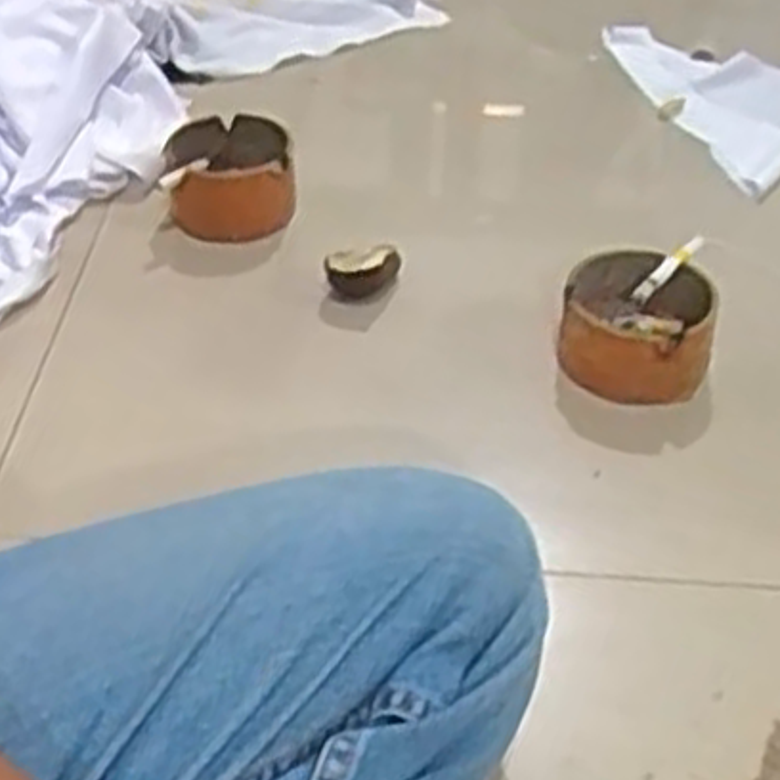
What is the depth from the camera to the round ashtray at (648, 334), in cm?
74.4
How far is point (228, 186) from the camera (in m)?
0.853
